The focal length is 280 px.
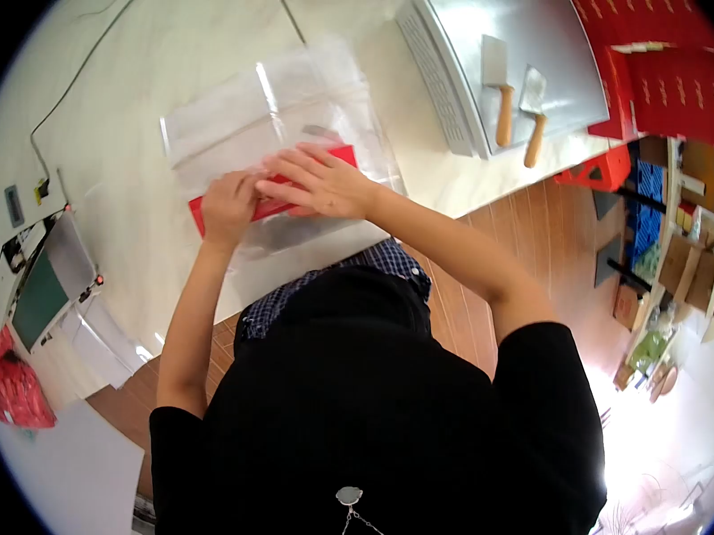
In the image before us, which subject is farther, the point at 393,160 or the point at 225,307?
the point at 225,307

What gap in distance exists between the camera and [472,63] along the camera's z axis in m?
0.302

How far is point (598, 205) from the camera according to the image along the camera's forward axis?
140.7 centimetres

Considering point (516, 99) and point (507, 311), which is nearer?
point (507, 311)

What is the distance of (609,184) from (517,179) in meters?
0.942

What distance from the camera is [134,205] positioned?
1.394ft

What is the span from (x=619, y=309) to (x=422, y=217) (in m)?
3.339

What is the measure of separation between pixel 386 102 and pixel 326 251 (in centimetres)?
31.2

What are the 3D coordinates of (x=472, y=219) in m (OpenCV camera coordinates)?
(0.602, -0.255, 1.340)

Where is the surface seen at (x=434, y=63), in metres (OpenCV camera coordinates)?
(0.122, -0.341, 0.352)

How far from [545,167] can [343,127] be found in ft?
1.643

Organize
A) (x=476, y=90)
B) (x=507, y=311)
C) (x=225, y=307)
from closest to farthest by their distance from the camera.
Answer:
(x=507, y=311), (x=476, y=90), (x=225, y=307)

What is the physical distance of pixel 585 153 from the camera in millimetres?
519

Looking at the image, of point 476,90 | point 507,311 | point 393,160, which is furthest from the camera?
point 393,160

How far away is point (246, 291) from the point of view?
1.862 ft

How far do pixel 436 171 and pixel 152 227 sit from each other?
59.3cm

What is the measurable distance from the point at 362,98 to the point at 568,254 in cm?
194.0

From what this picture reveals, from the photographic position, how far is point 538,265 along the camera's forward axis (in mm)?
1553

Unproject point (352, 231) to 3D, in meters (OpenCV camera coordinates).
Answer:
(-0.010, -0.070, 0.533)

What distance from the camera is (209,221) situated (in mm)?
318

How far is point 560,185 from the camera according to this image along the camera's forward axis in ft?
4.287

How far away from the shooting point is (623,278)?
5.936 feet
